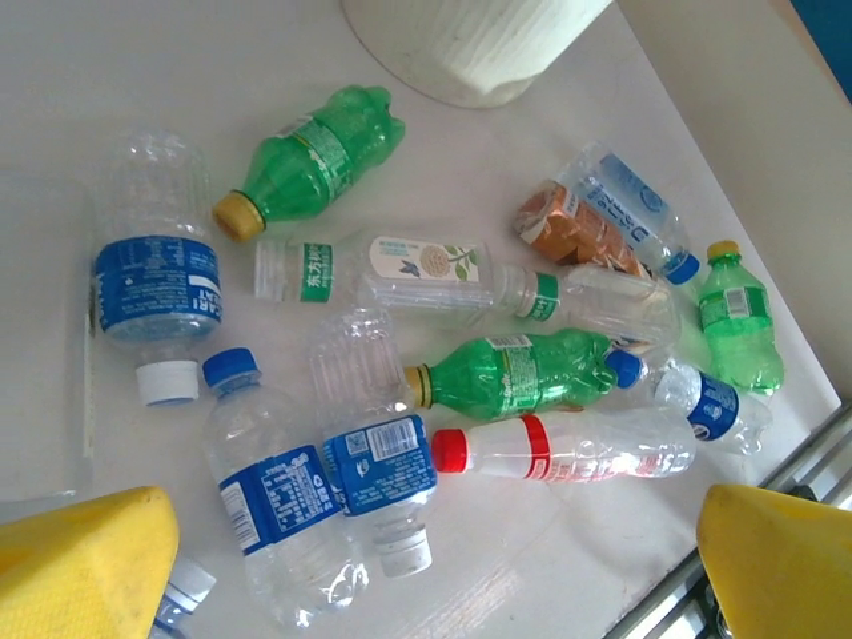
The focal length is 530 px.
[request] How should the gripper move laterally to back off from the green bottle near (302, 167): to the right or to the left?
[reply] Right.
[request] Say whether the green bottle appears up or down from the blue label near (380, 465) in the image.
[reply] Up.
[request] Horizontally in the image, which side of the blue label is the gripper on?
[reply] Right.
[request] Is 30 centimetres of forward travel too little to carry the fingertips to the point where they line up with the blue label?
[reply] No.
